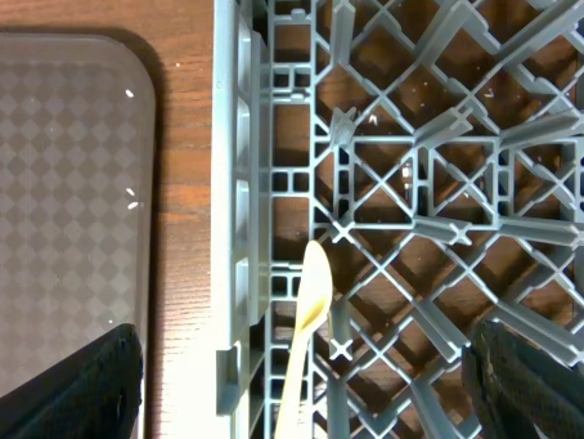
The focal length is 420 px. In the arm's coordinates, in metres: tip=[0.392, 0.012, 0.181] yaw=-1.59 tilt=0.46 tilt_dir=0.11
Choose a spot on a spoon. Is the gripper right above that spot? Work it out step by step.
Spoon: pixel (314, 303)
Where the gripper would land: (315, 271)
Gap right in the picture ≈ -0.001 m
Gap up in the picture ≈ -0.019 m
Picture right, in the arm's axes = (cos(yaw), sin(yaw)) = (cos(-1.59), sin(-1.59)) = (-0.019, -1.000)
Picture up, in the arm's axes = (-sin(yaw), cos(yaw)) = (1.000, -0.019)
Move = gap right * picture right + gap up * picture up = -0.001 * (-0.019, -1.000) + (-0.019) * (1.000, -0.019) = (-0.019, 0.001) m
New position = tip + move = (0.392, 0.012) + (-0.019, 0.001) = (0.373, 0.013) m
Distance to move = sqrt((-0.019)^2 + 0.001^2) = 0.019 m
Lined up (within 0.02 m)? 0.019 < 0.02, so yes
